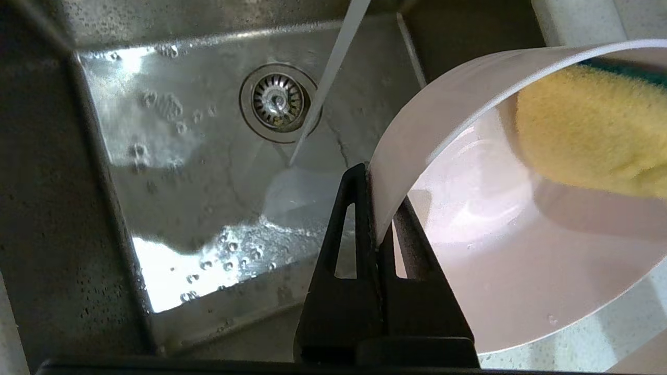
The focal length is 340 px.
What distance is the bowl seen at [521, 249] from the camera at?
From the lens, the bowl seen at [521, 249] is about 17.8 centimetres away.
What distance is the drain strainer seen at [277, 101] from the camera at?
From the lens, the drain strainer seen at [277, 101] is about 48.9 centimetres away.
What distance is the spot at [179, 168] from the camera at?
From the lens, the spot at [179, 168] is about 44.0 centimetres away.
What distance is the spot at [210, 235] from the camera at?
From the lens, the spot at [210, 235] is about 43.8 centimetres away.
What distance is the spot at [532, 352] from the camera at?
From the lens, the spot at [532, 352] is about 31.0 centimetres away.
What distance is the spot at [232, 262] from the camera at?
From the lens, the spot at [232, 262] is about 43.9 centimetres away.
